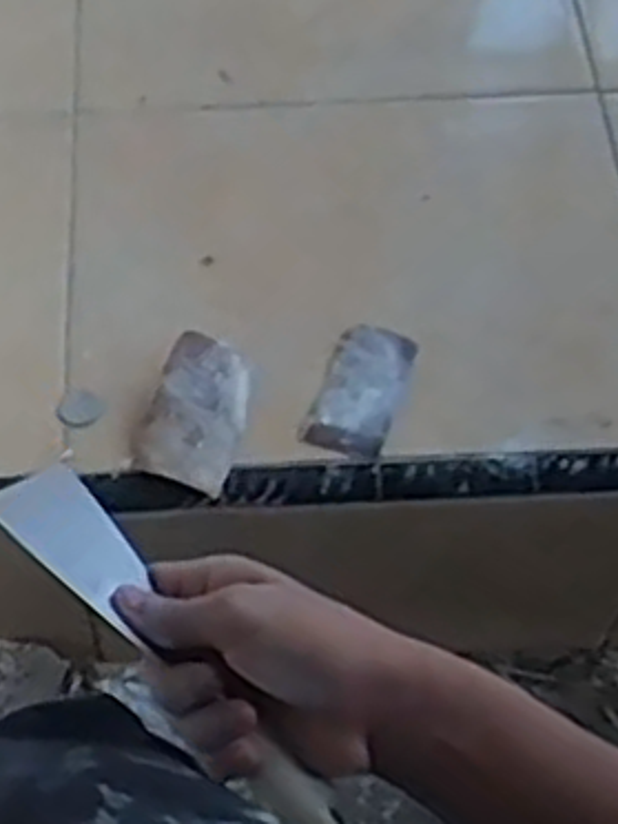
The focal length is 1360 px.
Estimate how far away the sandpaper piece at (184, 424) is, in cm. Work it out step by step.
Opposite edges: (227, 344), (169, 480)
Actual size: about 9.5 cm
Size in the image = sqrt((227 - 169)^2 + (480 - 344)^2) = 148 px
Depth = focal length * actual size / size in the image = 1360 * 9.5 / 148 = 87.3 cm
